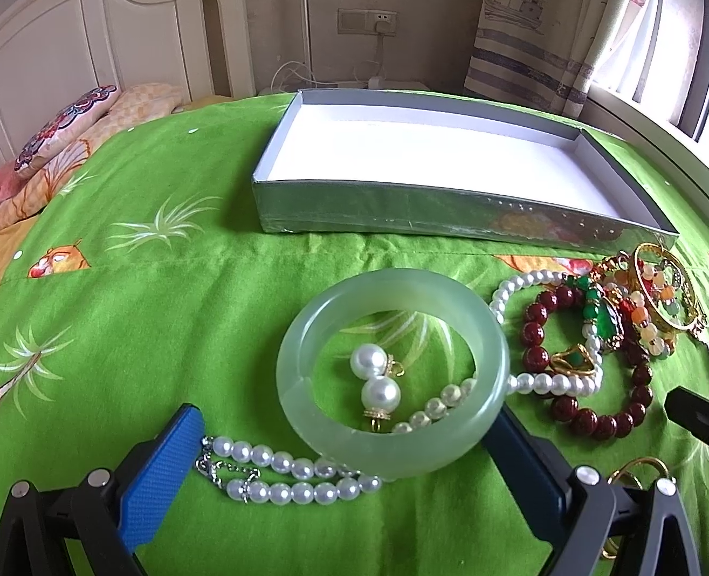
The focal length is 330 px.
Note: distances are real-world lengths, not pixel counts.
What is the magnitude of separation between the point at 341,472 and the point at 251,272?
0.100m

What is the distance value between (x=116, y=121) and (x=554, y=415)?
0.937m

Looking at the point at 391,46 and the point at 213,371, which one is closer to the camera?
the point at 213,371

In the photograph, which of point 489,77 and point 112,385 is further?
point 489,77

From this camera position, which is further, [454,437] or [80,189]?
[80,189]

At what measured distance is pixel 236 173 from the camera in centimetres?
21.6

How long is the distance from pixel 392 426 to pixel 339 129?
9.41 inches

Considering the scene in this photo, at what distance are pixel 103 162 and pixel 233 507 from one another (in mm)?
358

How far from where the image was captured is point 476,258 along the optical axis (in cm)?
16.6

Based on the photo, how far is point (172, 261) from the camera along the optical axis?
159 mm

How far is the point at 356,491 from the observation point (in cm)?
9.1

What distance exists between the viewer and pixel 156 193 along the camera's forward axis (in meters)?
0.207

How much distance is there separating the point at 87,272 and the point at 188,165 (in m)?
0.120

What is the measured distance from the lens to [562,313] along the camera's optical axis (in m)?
0.143

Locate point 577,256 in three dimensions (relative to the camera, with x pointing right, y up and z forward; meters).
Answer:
(0.138, 0.022, 0.172)

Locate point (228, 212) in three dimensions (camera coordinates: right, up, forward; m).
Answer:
(-0.075, 0.047, 0.186)

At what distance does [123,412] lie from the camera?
10.5cm

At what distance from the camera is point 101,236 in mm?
178

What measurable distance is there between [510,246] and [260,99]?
320 millimetres

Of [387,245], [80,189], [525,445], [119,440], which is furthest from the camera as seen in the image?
[80,189]

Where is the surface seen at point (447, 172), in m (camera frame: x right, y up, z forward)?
(0.065, 0.082, 0.219)

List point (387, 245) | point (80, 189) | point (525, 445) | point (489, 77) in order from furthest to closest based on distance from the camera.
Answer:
point (489, 77) > point (80, 189) > point (387, 245) > point (525, 445)

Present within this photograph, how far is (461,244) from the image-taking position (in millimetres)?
172
